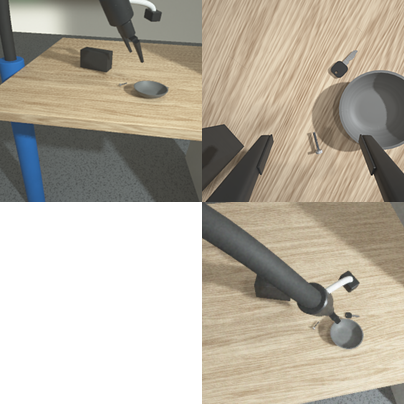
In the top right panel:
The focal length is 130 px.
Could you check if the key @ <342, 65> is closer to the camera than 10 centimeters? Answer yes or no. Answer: No
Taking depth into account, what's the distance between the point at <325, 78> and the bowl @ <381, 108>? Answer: About 8.7 centimeters
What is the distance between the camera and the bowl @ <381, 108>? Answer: About 16.9 centimeters
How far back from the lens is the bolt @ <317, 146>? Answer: About 18.4 centimeters
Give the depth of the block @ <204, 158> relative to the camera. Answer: About 15.6 centimeters
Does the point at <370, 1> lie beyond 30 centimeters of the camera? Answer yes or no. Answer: No
